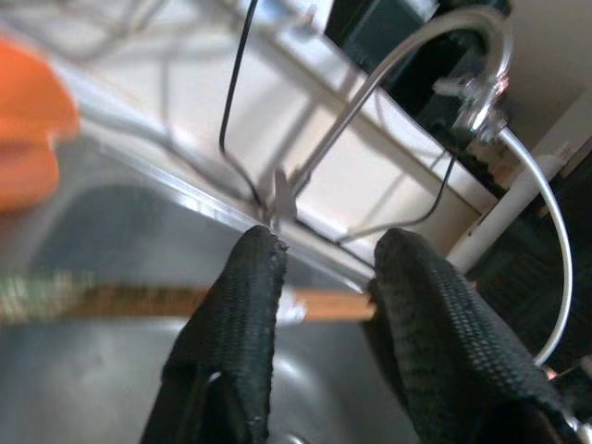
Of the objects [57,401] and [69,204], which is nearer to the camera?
[69,204]

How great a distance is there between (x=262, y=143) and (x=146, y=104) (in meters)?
0.162

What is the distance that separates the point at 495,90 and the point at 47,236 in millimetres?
368

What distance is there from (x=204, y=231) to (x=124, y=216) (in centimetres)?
9.9

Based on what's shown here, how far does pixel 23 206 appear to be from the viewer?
254mm

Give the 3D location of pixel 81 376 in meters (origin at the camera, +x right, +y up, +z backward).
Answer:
(-0.224, -0.161, -0.385)

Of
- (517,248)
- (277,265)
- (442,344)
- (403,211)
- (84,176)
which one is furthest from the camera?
(403,211)

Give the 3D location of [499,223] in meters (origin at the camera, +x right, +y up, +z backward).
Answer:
(0.320, -0.002, -0.588)

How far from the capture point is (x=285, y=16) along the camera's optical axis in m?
0.426

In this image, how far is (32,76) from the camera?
297 millimetres

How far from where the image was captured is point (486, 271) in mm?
574

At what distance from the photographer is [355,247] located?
666mm

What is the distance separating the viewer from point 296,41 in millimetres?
464

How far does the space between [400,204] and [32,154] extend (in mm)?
541

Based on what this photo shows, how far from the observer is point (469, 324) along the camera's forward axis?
2.45 inches

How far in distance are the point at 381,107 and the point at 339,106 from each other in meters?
0.060

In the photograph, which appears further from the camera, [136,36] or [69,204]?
[136,36]

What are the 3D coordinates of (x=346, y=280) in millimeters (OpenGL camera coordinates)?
(73, -89, -563)

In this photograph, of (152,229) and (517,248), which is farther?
(517,248)

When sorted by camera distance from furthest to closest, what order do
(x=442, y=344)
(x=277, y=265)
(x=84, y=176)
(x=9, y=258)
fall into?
(x=84, y=176)
(x=9, y=258)
(x=277, y=265)
(x=442, y=344)

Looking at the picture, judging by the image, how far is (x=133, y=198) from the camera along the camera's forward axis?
1.294ft

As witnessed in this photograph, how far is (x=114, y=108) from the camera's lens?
461 mm

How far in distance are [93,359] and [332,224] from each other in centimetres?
39.3
